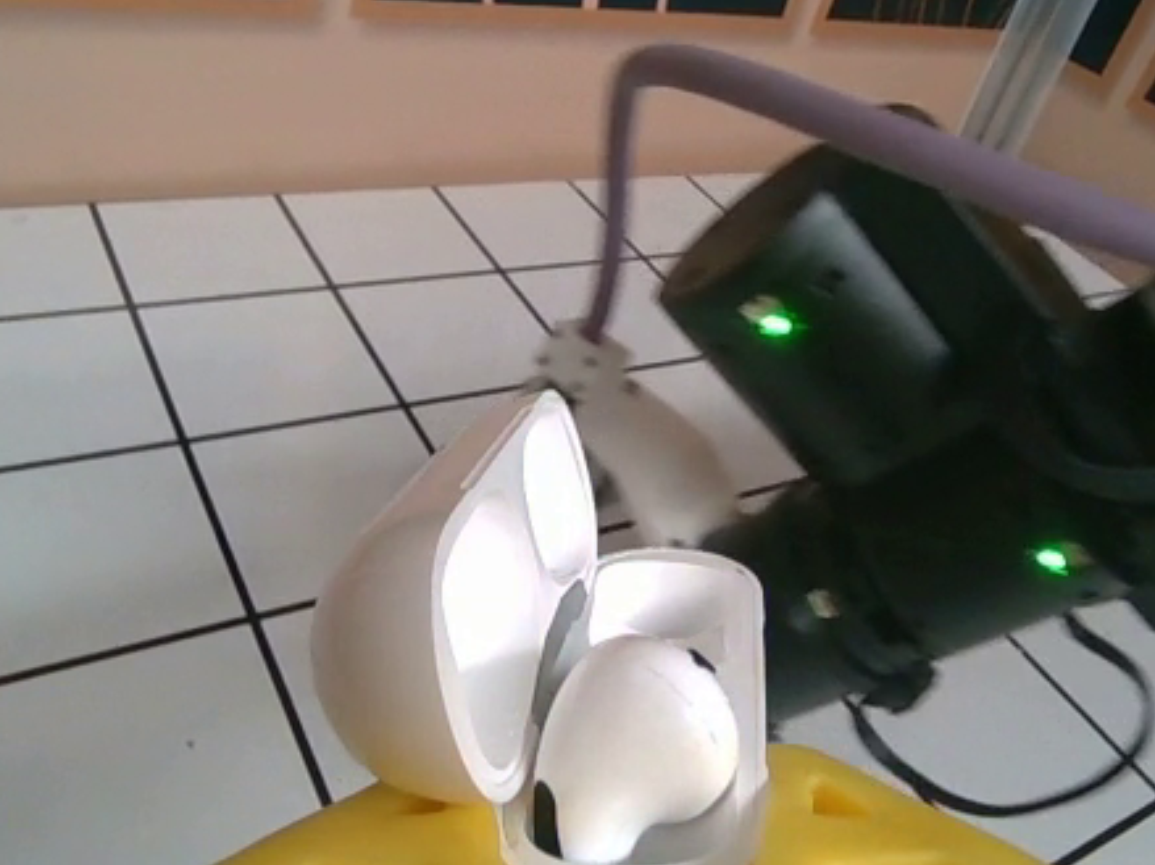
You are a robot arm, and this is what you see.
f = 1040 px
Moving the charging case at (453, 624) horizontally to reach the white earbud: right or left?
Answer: right
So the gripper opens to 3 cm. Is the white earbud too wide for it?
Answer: no
